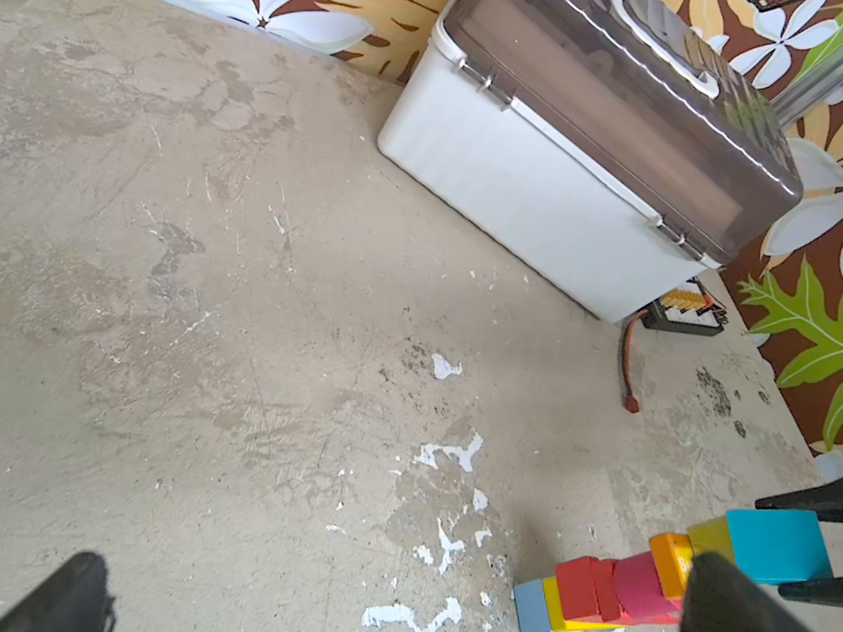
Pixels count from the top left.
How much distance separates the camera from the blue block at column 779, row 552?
In camera coordinates, the blue block at column 779, row 552 has a depth of 28 centimetres.

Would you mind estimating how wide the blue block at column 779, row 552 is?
To grasp the blue block at column 779, row 552, the gripper must open about 4 centimetres.

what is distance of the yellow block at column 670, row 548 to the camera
From the lens, the yellow block at column 670, row 548 is about 31 centimetres away.

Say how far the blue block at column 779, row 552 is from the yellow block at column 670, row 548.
Measured in 3D, the distance from the blue block at column 779, row 552 to the yellow block at column 670, row 548 is 5 centimetres.

